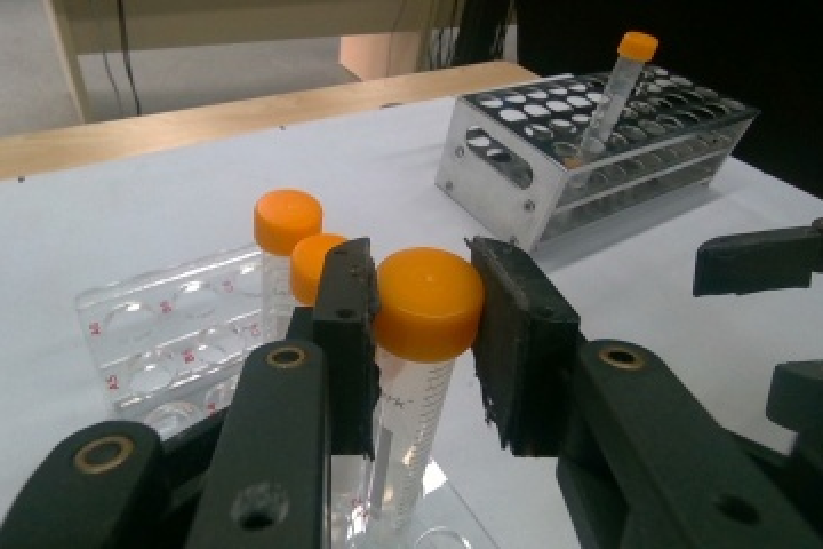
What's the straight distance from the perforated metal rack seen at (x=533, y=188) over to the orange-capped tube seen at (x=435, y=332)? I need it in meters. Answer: ~0.247 m
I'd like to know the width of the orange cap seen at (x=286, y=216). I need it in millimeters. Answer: ~20 mm
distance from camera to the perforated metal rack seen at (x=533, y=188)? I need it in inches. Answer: ~12.3 in
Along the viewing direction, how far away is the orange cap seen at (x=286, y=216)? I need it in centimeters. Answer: ~14.8 cm
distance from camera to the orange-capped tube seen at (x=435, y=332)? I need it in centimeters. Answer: ~9.3 cm
